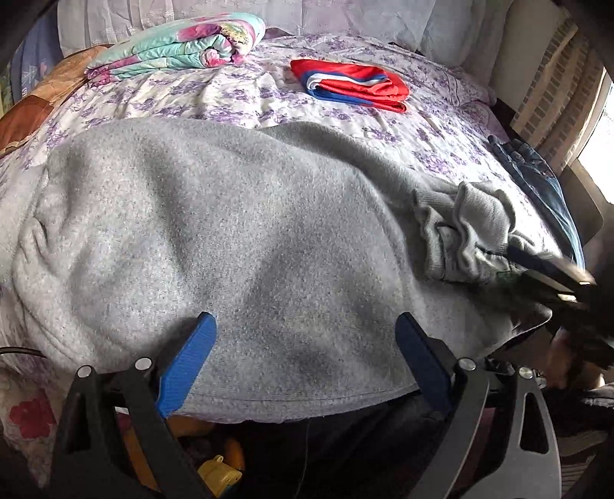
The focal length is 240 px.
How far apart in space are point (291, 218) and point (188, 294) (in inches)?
2.97

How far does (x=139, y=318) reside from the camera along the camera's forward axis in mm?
90

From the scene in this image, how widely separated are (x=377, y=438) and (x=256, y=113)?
416mm

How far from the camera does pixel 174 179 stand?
11.3 cm

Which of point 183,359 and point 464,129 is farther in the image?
point 464,129

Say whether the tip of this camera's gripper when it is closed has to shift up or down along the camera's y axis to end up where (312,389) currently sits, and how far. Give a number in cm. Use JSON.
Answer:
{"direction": "down", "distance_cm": 3.6}

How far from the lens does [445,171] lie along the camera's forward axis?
0.282 m

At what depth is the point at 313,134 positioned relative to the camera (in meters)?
0.183

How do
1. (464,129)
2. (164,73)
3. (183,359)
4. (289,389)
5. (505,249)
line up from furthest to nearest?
(464,129) → (164,73) → (505,249) → (289,389) → (183,359)

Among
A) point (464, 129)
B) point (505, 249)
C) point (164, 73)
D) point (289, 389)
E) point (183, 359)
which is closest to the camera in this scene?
point (183, 359)

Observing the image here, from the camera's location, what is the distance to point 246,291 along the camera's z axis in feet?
0.396

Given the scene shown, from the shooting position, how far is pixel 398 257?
15.3 cm

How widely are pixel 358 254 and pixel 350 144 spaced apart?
9.8 centimetres

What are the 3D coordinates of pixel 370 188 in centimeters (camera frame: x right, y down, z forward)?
(5.2, -5.0, 17.6)

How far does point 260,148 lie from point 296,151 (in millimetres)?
30

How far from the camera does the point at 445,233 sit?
0.151 m

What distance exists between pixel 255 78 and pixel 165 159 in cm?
34.4

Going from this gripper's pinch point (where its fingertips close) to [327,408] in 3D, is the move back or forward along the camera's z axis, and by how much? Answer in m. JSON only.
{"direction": "back", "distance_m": 0.023}

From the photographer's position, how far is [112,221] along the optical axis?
0.300ft

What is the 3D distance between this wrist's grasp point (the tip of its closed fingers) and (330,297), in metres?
0.017

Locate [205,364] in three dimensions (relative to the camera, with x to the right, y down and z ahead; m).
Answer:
(-0.049, 0.055, 0.100)

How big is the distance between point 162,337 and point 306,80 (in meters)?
0.431

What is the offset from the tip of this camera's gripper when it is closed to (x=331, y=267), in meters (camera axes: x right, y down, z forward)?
(0.016, -0.026, 0.008)

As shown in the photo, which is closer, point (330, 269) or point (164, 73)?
point (330, 269)

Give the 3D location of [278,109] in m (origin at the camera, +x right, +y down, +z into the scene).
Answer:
(-0.037, -0.197, 0.283)

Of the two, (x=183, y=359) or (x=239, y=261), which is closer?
(x=183, y=359)

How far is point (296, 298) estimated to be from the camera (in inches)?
4.99
